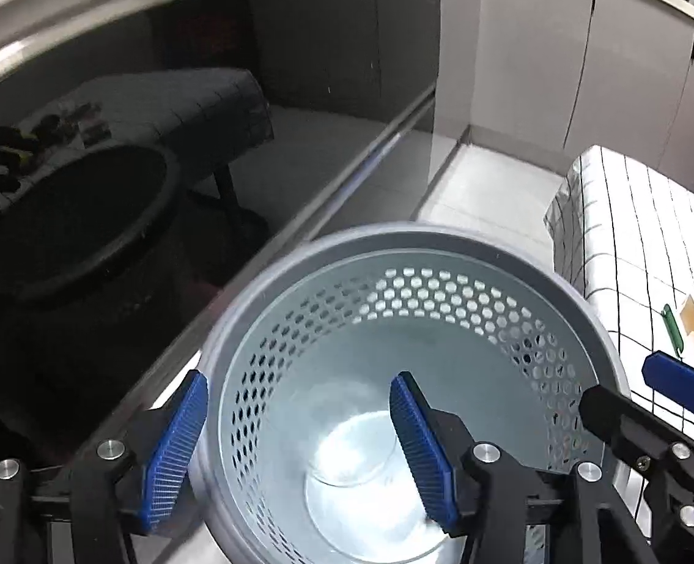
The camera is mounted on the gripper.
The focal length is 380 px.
farther target (pixel (572,375), pixel (95,476))	pixel (572,375)
nearer to lens (pixel (207,104) / pixel (462,287))	pixel (207,104)
pixel (606,160) range from camera	405 mm
pixel (461,511) camera range	64 mm
sensor-to-pixel (378,515) distance	358 mm
